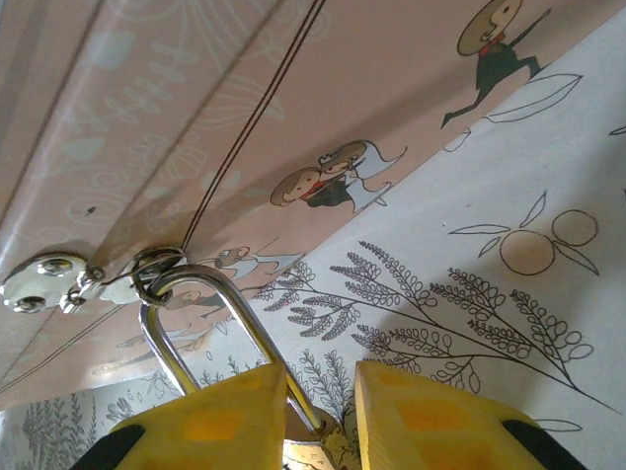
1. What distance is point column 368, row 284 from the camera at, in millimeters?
About 117 millimeters.
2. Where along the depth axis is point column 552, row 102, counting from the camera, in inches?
About 3.5 inches.
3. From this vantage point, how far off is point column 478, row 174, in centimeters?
About 9.8 centimeters.
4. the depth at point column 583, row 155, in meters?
About 0.084 meters.
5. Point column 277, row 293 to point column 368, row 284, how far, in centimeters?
About 3.8 centimeters.
